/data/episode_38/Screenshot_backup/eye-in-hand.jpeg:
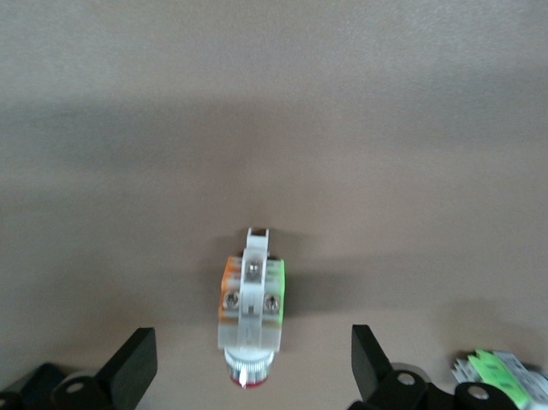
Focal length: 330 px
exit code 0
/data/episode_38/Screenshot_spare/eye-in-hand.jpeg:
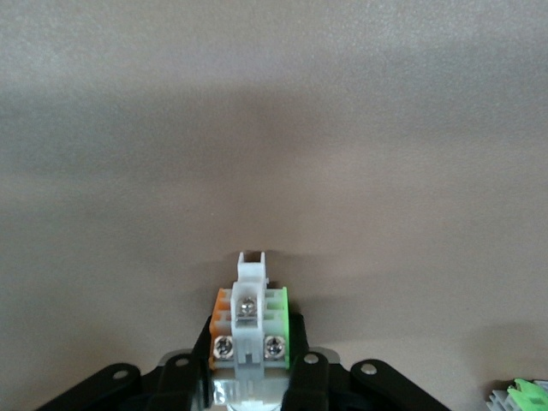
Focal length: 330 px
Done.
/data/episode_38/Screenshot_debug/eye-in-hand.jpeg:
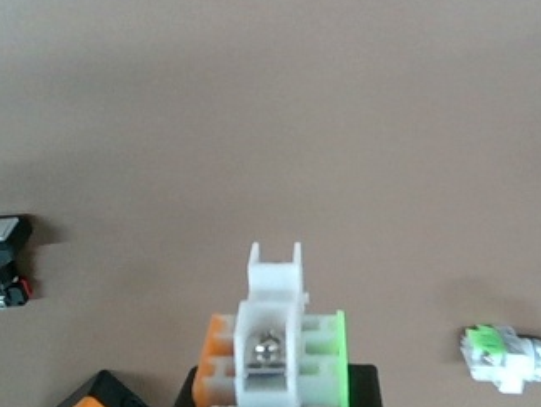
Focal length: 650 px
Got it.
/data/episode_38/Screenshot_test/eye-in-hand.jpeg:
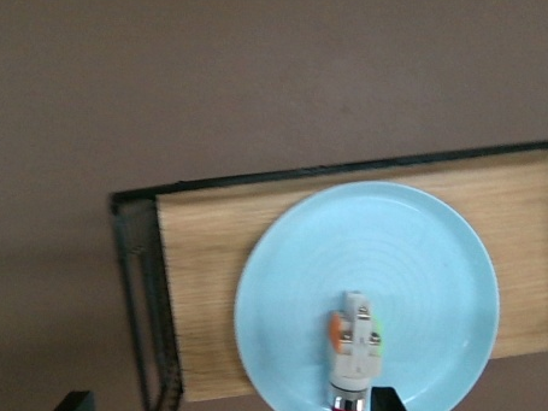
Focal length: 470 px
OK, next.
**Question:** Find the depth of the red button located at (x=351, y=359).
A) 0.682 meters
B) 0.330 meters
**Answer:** B) 0.330 meters

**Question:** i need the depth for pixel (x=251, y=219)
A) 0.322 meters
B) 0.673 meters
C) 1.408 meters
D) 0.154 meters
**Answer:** A) 0.322 meters

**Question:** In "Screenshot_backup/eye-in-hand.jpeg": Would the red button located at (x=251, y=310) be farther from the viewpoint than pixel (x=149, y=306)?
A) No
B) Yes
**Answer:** A) No

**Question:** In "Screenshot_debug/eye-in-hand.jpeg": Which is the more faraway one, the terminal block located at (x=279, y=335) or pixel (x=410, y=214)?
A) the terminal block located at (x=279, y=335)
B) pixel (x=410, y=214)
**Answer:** B) pixel (x=410, y=214)

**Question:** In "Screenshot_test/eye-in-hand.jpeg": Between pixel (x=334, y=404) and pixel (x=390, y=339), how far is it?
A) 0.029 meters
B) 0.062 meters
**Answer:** B) 0.062 meters

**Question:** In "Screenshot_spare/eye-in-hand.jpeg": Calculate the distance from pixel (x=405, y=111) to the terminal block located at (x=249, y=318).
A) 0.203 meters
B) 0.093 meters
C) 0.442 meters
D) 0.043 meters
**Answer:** B) 0.093 meters

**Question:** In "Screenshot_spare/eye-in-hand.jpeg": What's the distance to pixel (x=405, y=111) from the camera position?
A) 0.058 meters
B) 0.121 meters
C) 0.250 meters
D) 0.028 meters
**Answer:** B) 0.121 meters

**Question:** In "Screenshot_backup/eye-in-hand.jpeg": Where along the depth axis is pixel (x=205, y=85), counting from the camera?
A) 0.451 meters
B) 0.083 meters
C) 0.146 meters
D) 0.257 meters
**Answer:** C) 0.146 meters

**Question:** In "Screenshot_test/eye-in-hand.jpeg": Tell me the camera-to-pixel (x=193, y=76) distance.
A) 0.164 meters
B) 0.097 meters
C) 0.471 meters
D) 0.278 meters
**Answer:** C) 0.471 meters

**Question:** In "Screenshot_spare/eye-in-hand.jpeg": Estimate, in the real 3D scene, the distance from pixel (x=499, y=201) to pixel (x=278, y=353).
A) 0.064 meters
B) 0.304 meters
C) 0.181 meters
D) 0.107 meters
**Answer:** D) 0.107 meters

